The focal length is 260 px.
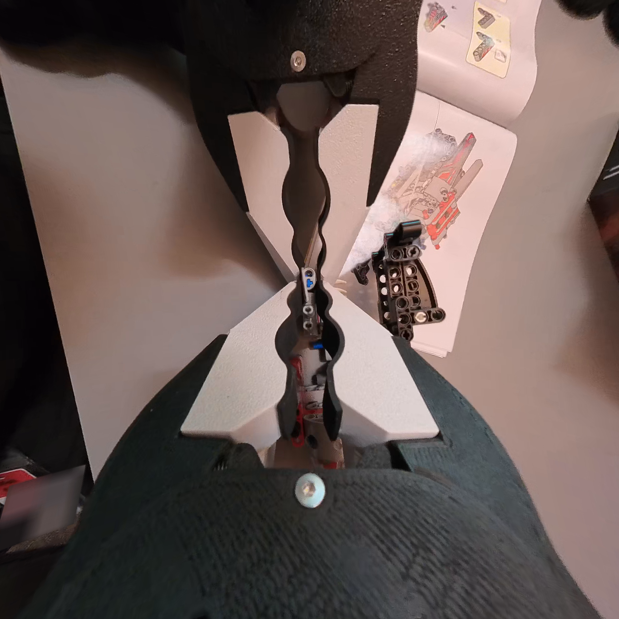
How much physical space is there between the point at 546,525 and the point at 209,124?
1.198ft

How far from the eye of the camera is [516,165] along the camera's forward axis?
0.709ft

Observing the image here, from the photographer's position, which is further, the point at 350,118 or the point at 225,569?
the point at 350,118

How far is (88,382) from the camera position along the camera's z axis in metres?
0.172

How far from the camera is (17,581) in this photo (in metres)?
0.191

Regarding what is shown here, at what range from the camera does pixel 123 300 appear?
17.6cm

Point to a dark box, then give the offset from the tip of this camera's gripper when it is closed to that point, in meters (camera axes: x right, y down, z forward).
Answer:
(605, 217), offset (0.247, -0.062, 0.064)

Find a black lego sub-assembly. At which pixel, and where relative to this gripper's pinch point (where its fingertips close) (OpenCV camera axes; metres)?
(402,291), offset (0.049, 0.005, -0.016)

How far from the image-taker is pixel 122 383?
6.87 inches

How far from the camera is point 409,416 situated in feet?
0.221

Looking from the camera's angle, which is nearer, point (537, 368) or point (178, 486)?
point (178, 486)

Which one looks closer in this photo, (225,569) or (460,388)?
(225,569)

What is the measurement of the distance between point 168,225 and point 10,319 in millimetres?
117

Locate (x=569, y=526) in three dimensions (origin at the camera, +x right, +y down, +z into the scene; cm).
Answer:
(21.6, 18.0, 21.6)

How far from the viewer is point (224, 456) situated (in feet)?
0.198

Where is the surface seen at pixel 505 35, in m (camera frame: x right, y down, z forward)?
(0.154, -0.215, 0.204)

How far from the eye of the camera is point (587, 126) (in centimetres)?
22.5

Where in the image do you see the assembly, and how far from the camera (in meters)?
(309, 318), 0.139 meters

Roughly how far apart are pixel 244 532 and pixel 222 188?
0.195 meters

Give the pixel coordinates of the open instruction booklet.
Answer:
(468, 201)

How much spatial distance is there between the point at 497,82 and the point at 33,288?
1.199 feet
